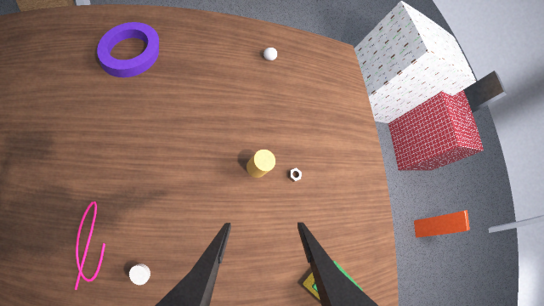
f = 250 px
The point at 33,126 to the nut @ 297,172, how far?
46.5 cm

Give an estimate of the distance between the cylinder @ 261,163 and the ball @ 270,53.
23.2 cm

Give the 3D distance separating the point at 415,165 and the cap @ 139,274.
172.3 cm

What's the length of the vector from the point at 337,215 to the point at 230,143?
22.5 cm

